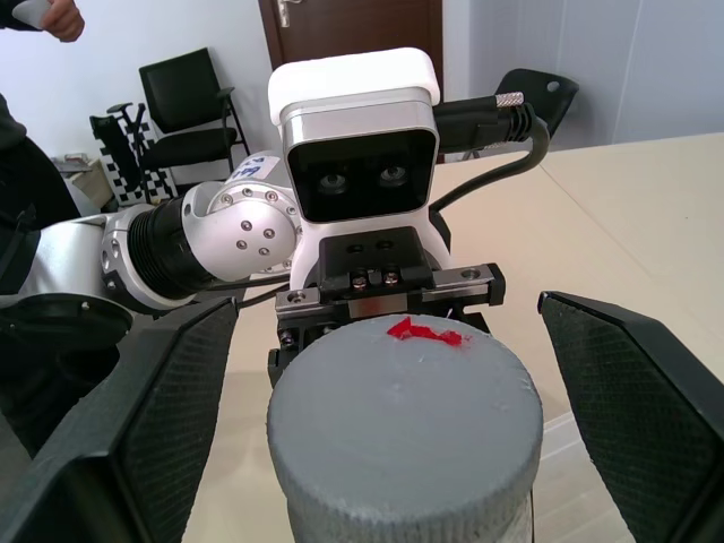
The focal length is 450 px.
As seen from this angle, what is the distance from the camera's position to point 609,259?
438 millimetres

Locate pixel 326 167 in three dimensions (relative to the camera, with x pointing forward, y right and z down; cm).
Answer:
(12.8, -0.8, -2.9)

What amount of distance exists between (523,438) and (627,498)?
1.9cm

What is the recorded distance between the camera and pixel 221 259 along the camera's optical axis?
23.8 centimetres

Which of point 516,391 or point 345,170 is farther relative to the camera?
point 345,170

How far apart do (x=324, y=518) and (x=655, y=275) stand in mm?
449

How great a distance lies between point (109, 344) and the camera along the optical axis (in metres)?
0.27

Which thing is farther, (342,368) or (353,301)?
(353,301)

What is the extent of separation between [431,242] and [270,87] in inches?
3.22

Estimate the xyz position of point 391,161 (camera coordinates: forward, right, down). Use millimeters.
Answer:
(129, 10, -31)

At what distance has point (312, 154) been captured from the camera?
12.2 centimetres

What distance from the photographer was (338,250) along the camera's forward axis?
158mm

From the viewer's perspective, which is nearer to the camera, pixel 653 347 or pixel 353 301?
pixel 653 347

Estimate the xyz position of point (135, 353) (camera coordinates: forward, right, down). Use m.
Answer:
(0.070, -0.034, 0.013)

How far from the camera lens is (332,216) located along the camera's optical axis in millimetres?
151

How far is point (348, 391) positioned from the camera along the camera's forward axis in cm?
8.0

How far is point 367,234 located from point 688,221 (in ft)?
1.56

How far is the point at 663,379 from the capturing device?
0.06 m

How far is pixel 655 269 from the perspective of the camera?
0.42 meters

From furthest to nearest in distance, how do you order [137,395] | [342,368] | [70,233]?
[70,233] → [342,368] → [137,395]

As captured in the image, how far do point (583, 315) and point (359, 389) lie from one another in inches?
1.75

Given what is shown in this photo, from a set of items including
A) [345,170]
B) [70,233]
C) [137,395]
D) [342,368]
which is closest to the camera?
[137,395]

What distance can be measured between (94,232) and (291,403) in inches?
9.26
